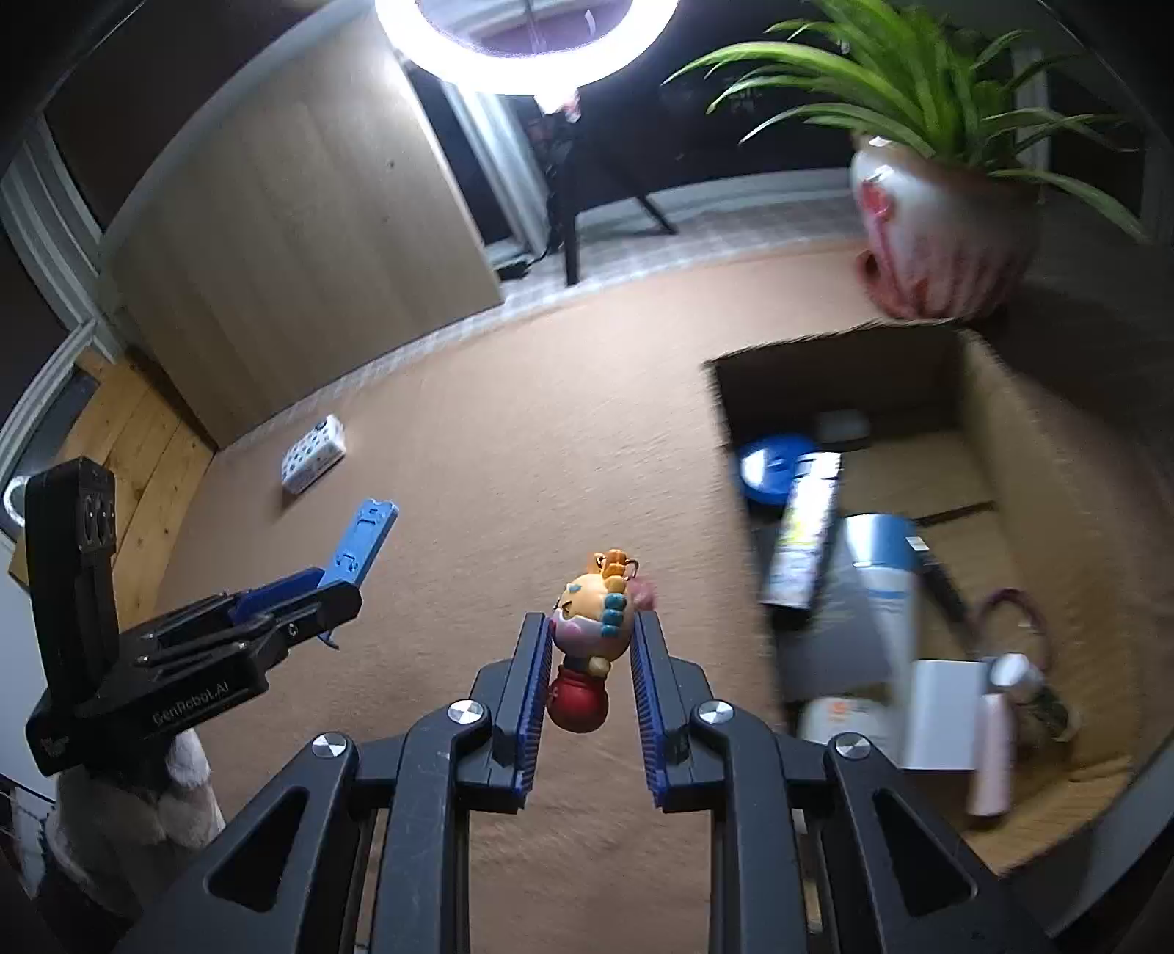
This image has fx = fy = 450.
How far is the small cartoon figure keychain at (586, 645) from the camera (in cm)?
12.3
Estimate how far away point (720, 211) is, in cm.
46.4
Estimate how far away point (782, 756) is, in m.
0.068
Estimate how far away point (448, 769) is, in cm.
6.3
